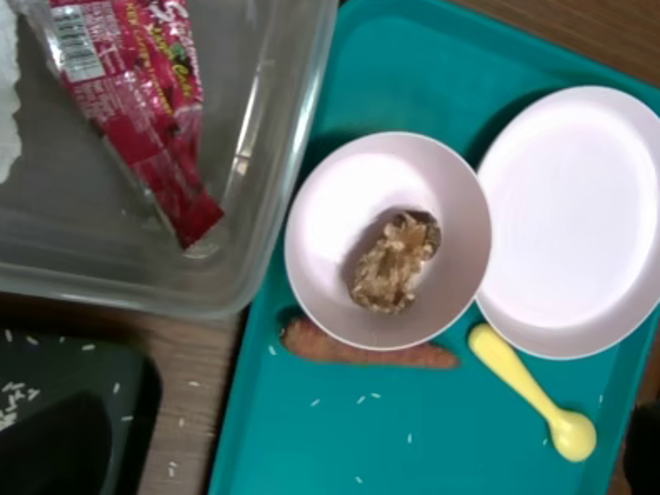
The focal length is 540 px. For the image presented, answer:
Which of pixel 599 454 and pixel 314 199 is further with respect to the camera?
pixel 599 454

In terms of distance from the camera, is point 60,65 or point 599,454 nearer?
point 60,65

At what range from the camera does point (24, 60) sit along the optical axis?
0.264m

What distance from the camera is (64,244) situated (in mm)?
289

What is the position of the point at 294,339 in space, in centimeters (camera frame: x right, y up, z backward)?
(-1.9, -5.1, -31.0)

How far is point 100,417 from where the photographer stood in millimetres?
98

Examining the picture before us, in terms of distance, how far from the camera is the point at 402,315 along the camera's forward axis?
32.0cm

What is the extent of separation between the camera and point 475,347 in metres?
0.364

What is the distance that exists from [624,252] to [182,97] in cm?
32.5

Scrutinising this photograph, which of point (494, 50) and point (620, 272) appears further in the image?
point (620, 272)

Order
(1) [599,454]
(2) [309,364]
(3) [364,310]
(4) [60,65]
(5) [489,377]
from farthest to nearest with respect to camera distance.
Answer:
(1) [599,454], (5) [489,377], (2) [309,364], (3) [364,310], (4) [60,65]

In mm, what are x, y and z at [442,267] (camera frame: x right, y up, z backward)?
(69, -12, -326)

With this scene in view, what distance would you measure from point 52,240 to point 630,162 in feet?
1.228

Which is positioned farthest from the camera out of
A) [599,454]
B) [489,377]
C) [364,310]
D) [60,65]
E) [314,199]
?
[599,454]

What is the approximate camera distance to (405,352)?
33.8 centimetres

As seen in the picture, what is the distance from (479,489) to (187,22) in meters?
0.364

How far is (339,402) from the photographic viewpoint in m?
0.352

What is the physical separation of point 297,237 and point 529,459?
260 millimetres

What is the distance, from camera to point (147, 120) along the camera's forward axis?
0.903 feet

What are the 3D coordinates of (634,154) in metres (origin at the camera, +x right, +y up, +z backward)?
(0.219, 0.067, -0.371)

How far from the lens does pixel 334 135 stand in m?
0.320

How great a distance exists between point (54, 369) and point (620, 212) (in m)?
0.381

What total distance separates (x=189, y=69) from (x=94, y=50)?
0.043 metres
